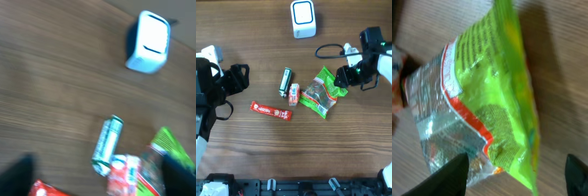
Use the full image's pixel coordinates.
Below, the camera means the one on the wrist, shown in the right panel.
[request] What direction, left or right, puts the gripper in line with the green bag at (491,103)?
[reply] left
